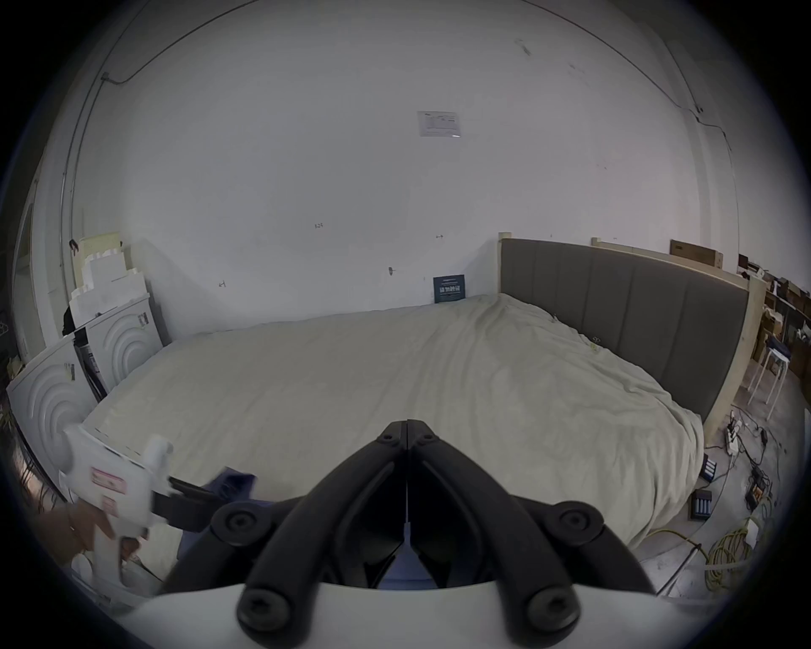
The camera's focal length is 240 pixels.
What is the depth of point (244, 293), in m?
1.16
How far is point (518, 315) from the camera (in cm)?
85.3
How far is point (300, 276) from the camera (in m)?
1.17
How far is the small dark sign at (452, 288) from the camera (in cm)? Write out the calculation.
Physical size ≈ 18.4 cm
Endpoints: (433, 290), (465, 287)
Size in pixels = √((465 - 433)² + (290 - 287)²) = 32 px
Distance = focal length · physical size / size in pixels = 240 · 18.4 / 32 = 138.0 cm
